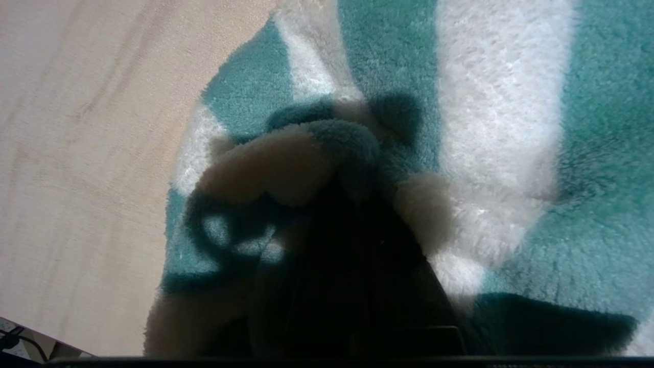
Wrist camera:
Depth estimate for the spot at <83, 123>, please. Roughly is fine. 13 centimetres.
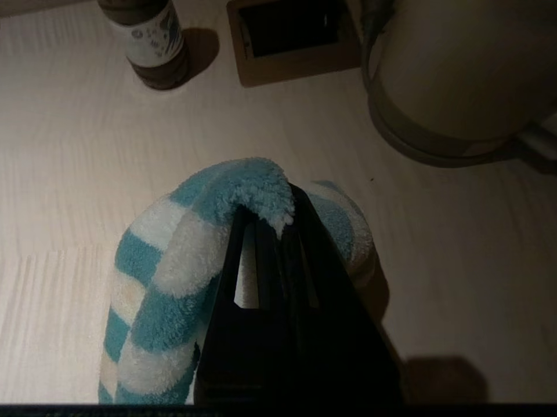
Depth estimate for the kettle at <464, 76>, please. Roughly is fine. 27 centimetres.
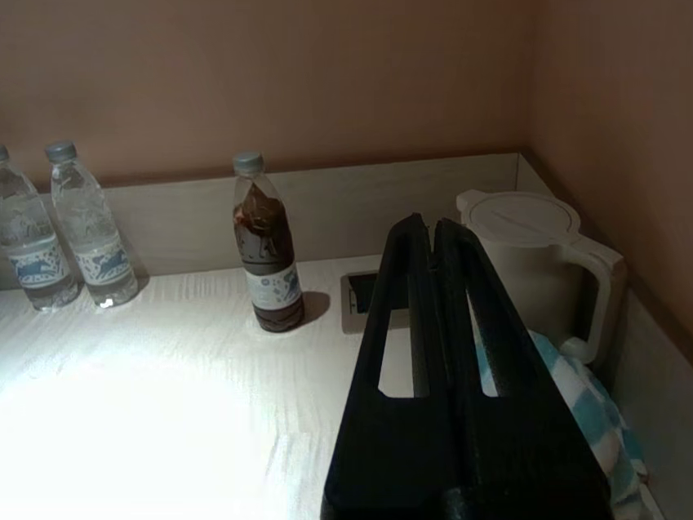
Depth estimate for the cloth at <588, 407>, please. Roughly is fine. 38 centimetres.
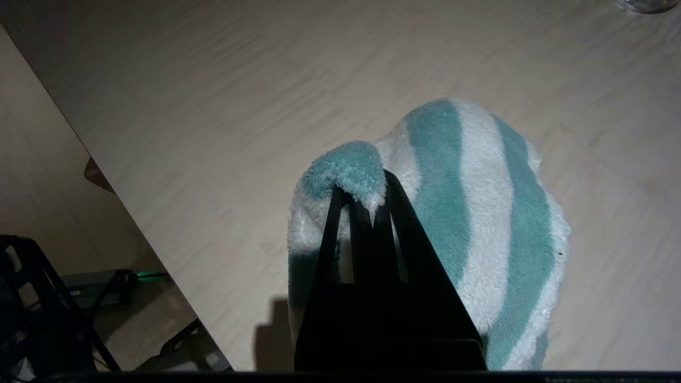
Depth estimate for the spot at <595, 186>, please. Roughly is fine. 28 centimetres.
